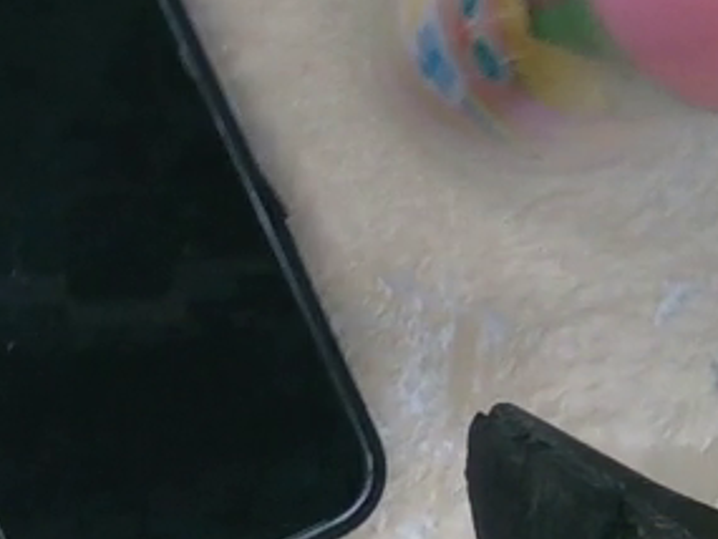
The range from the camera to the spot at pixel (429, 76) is 18.2 cm.
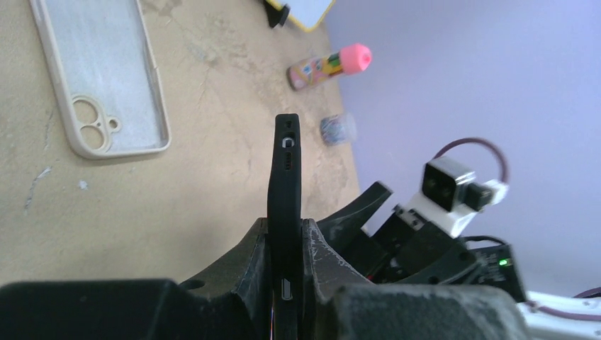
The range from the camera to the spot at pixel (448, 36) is 67.1 cm.
